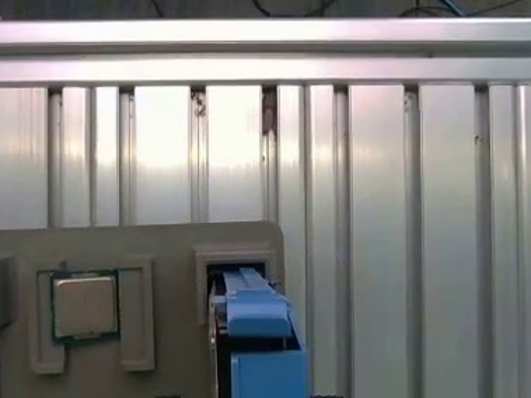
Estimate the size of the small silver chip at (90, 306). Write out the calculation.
Real size ≈ 3.1 cm
Edge pixels: (54, 308), (115, 305)
Size in pixels = √((115 − 54)² + (308 − 305)²) = 61 px
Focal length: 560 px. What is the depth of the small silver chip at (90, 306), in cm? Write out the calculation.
Distance = focal length × real size ÷ size in pixels = 560 × 3.1 ÷ 61 = 28.5 cm
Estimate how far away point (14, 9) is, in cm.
115.1
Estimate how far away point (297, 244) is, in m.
0.31
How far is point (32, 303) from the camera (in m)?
0.29
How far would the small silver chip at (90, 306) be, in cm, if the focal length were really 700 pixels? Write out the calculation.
Distance = focal length × real size ÷ size in pixels = 700 × 3.1 ÷ 61 = 35.6 cm
